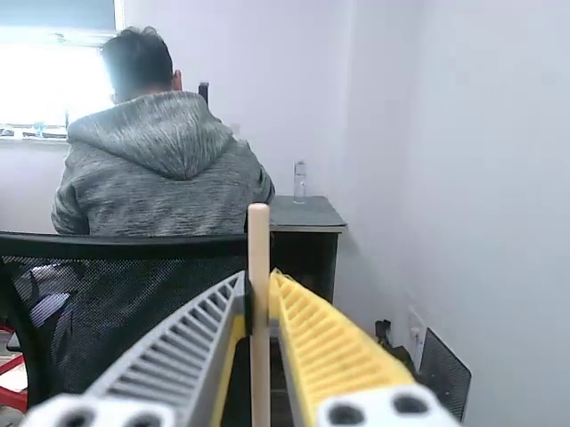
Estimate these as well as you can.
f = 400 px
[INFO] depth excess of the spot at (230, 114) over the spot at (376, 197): 52 cm.
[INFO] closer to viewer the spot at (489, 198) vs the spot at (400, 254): The spot at (489, 198).
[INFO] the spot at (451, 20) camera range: 110 cm.
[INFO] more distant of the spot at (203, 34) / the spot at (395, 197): The spot at (203, 34).
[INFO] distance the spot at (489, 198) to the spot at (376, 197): 59 cm.
